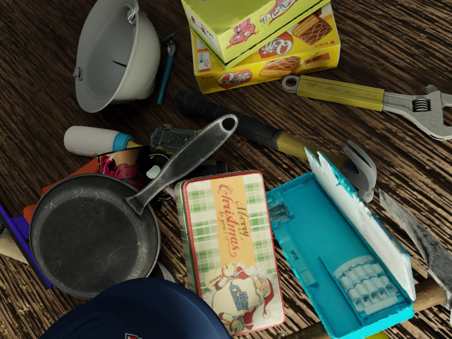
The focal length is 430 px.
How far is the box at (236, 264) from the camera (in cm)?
55.8
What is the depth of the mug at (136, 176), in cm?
65.6
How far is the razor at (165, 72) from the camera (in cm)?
78.3
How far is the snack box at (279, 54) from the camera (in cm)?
72.0
